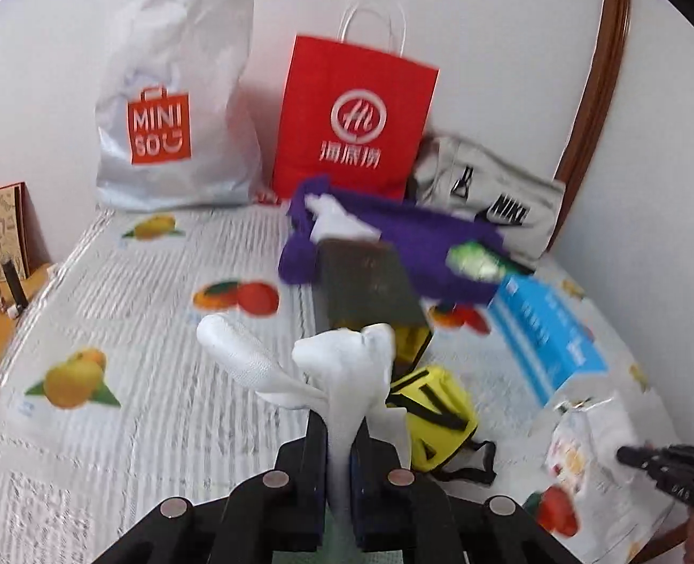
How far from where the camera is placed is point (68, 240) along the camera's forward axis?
0.529m

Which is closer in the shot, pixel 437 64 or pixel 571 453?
pixel 571 453

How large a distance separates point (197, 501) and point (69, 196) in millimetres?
666

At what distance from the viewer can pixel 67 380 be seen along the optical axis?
0.180 m

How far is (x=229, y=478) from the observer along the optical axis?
0.549 ft

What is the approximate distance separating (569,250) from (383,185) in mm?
589

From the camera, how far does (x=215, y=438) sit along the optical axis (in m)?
0.187

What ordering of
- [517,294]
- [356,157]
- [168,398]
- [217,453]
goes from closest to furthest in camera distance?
[217,453], [168,398], [517,294], [356,157]

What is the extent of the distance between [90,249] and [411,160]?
1.649 feet

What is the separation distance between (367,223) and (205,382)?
1.154 feet

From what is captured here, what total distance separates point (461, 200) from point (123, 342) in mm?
545

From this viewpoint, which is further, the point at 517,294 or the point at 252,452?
the point at 517,294

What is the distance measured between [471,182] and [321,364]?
0.518m

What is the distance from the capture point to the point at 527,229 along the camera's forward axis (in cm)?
58.4

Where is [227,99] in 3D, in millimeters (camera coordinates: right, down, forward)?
(-140, -230, 340)

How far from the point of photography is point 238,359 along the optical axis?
113 millimetres

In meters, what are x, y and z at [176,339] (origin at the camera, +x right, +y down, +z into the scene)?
(-0.144, 0.045, 0.248)

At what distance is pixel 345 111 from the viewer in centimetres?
45.8

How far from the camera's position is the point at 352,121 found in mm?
471

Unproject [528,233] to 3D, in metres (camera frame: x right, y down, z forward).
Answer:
(0.363, -0.109, 0.588)

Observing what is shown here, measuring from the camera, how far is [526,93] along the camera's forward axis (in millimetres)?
598

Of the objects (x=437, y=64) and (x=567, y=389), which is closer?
(x=567, y=389)

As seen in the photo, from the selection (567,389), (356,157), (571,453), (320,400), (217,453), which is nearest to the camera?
(320,400)
